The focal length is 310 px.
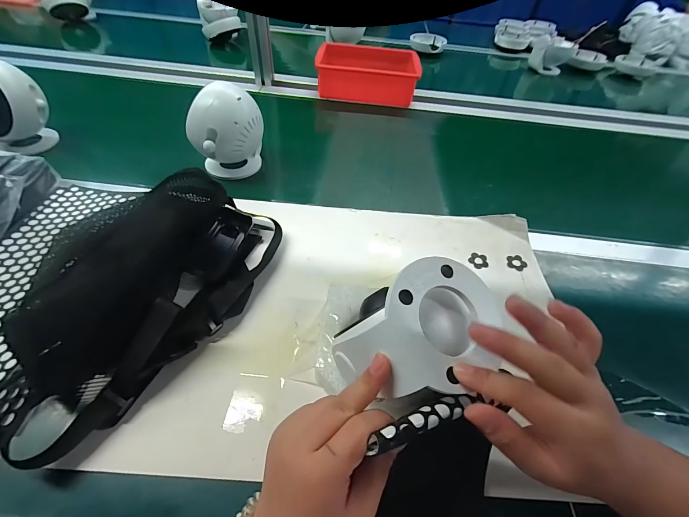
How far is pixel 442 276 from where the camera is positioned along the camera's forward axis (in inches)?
8.99

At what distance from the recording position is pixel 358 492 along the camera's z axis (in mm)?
191

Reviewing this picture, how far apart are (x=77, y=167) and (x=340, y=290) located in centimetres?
60.2

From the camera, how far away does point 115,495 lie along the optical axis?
242mm

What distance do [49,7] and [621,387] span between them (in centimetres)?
158.4

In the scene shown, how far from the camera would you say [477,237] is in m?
0.454

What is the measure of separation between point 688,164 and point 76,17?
6.621 feet

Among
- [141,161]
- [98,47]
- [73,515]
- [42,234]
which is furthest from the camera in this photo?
[98,47]

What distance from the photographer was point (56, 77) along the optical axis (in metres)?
0.548

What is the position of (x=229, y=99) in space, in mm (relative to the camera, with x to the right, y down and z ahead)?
(-165, -227, 447)

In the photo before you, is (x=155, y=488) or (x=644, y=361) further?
(x=644, y=361)

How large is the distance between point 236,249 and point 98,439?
0.225 meters

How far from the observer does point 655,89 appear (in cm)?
117.7

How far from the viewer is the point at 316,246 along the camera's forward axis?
16.70 inches

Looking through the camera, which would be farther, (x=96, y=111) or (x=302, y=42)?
(x=302, y=42)

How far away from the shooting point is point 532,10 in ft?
6.595

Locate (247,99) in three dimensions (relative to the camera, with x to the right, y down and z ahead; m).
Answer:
(-0.146, -0.240, 0.472)

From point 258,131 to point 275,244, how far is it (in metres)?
0.206

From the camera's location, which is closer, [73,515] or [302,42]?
[73,515]

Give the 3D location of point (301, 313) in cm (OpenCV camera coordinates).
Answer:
(-4.9, 6.3, 35.8)

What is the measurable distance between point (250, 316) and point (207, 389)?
0.278 feet

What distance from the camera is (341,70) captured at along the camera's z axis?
0.718 meters

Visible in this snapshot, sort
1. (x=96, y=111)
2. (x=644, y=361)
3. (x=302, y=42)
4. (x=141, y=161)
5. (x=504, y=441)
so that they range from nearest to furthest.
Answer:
1. (x=504, y=441)
2. (x=644, y=361)
3. (x=96, y=111)
4. (x=141, y=161)
5. (x=302, y=42)
